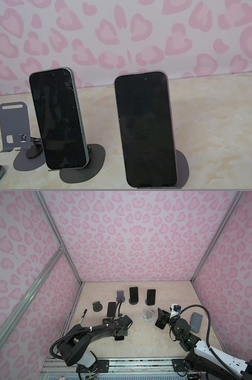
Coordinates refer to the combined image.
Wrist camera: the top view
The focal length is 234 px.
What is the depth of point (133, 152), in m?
0.313
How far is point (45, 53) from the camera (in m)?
0.658
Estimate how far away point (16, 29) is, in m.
0.635
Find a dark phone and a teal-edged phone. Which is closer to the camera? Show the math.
Dark phone: pixel (146, 129), depth ≈ 30.5 cm
Teal-edged phone: pixel (60, 119), depth ≈ 35.5 cm
Compare the depths: 30.5 < 35.5
Answer: dark phone
